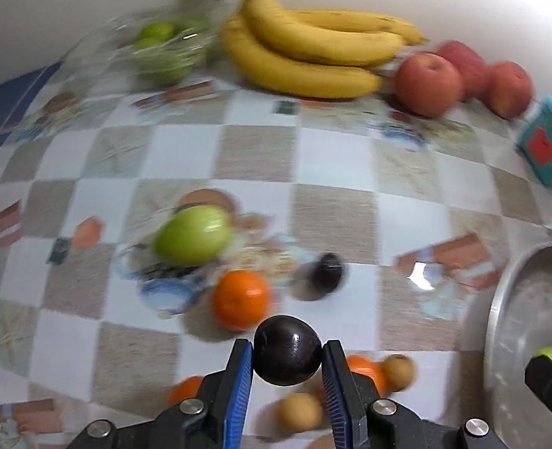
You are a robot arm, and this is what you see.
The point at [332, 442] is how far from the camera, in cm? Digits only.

16.1

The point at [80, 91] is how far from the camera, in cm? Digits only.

32.8

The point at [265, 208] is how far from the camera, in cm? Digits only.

23.8

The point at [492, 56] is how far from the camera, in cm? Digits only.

32.5

